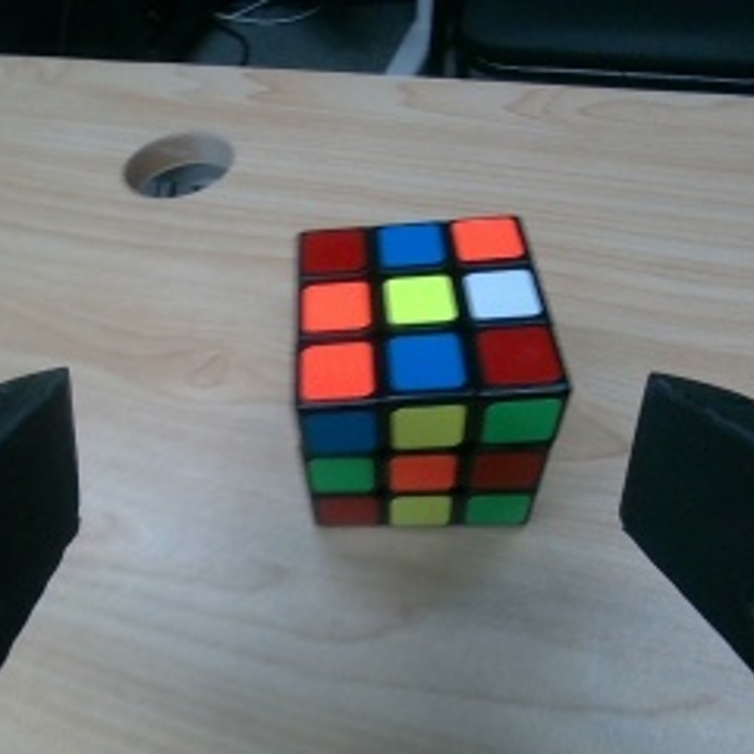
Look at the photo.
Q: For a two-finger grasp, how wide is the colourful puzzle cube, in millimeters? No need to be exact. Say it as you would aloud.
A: fifty-four millimetres
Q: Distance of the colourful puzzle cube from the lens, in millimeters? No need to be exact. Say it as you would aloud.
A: one hundred thirty-eight millimetres
